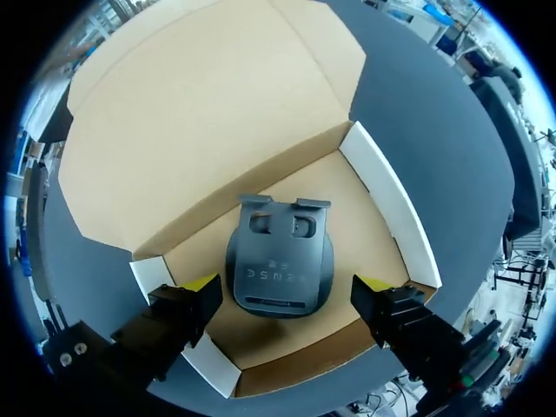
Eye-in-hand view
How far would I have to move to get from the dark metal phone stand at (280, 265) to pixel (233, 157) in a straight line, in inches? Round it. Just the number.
3
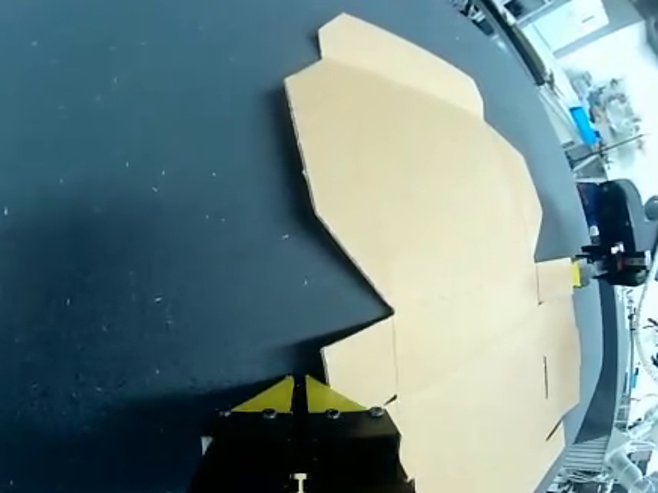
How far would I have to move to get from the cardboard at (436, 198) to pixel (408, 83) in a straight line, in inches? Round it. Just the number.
4
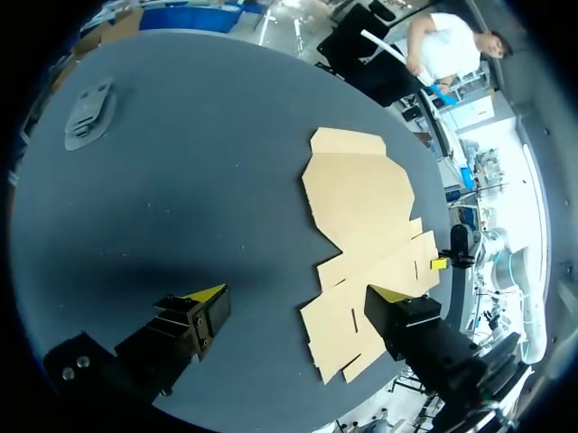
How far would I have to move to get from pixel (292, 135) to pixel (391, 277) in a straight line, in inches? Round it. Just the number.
11
